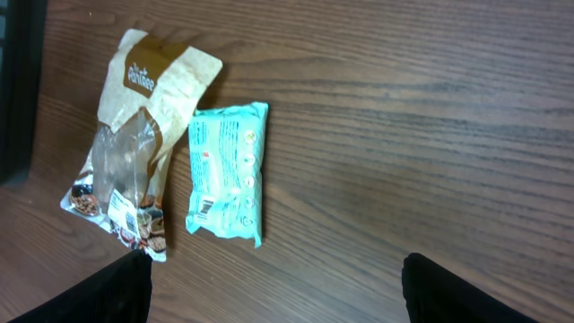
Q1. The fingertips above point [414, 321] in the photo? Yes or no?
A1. yes

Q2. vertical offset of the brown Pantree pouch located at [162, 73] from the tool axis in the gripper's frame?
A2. 3.4 centimeters up

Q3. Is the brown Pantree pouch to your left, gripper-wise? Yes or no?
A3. yes

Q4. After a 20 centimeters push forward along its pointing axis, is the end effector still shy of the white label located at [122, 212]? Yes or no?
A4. no

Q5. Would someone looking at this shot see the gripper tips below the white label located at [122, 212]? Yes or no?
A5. yes

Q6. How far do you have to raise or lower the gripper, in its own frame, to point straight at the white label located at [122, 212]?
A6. 9.9 centimeters down

